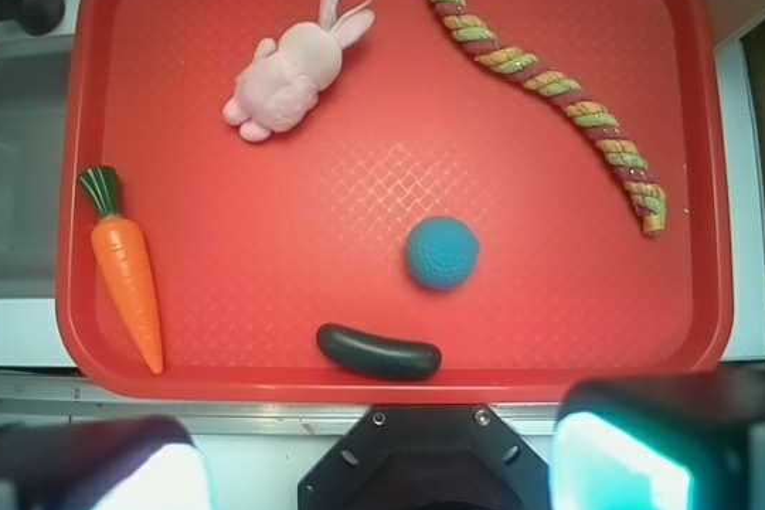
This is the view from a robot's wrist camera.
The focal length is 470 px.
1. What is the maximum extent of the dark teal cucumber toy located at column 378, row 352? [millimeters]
69 millimeters or so.
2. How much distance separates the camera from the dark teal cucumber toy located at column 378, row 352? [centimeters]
About 26.1 centimeters from the camera.
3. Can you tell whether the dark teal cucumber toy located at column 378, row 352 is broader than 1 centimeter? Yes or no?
yes
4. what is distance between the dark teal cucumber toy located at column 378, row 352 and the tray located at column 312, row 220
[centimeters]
Looks like 8.9 centimeters.
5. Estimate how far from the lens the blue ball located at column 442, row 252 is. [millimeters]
246 millimeters.
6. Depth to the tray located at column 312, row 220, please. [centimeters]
About 28.2 centimeters.
